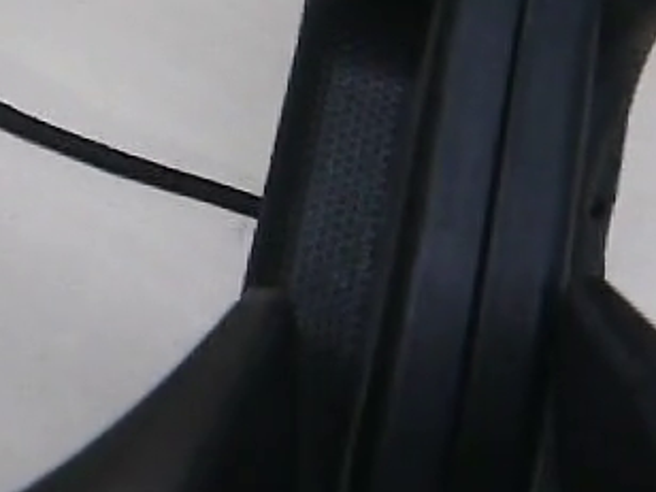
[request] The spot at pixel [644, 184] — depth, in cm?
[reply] The spot at pixel [644, 184] sits about 35.0 cm away.
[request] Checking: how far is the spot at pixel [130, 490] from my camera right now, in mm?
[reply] 77 mm or so.
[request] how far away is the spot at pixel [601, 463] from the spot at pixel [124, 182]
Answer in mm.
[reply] Best guess: 272 mm.
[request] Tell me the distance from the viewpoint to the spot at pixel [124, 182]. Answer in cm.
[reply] The spot at pixel [124, 182] sits about 35.1 cm away.
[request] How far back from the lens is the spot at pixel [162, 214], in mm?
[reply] Close to 350 mm.
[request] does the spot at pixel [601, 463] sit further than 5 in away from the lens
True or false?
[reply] False.
